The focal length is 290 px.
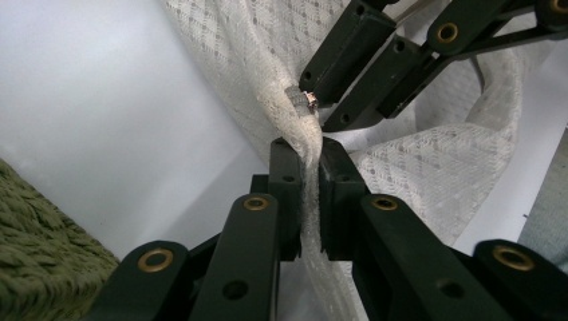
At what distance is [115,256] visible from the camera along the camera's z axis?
10.4cm

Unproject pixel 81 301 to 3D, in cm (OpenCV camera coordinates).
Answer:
(-4.8, 3.4, 6.9)

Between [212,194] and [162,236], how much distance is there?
2.4 centimetres

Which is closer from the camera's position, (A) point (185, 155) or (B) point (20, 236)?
(B) point (20, 236)

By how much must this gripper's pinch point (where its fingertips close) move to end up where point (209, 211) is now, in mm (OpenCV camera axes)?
(-39, 14, 2)

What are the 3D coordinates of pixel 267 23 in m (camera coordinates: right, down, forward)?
(-0.005, -0.047, 0.099)

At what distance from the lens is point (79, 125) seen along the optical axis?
4.50 inches

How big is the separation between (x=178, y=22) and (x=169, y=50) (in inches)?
0.82

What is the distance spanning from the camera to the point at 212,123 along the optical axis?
12.6 centimetres

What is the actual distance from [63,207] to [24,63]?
6.3cm

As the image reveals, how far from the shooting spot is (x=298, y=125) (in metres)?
0.083

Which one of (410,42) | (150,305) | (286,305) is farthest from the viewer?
(286,305)

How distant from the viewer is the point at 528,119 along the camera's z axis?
0.164m

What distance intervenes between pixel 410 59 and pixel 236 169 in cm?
7.6

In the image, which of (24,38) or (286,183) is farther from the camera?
(24,38)

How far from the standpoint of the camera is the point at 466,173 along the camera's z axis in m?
0.101

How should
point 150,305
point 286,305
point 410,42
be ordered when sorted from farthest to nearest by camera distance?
1. point 286,305
2. point 410,42
3. point 150,305

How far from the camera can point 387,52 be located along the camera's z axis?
0.287 ft

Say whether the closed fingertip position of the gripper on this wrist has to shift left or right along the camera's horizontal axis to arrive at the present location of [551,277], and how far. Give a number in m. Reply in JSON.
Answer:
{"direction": "right", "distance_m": 0.032}

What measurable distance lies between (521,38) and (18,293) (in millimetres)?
120

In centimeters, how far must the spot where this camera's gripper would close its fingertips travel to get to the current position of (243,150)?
3.2

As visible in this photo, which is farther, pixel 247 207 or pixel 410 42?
pixel 410 42

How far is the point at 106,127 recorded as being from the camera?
0.381ft

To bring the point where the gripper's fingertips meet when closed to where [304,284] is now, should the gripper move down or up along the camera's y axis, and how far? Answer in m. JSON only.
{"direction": "down", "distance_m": 0.042}

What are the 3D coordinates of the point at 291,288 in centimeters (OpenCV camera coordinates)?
(0.3, 5.0, 11.2)

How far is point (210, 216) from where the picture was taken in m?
0.114

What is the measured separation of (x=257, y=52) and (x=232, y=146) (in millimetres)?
46
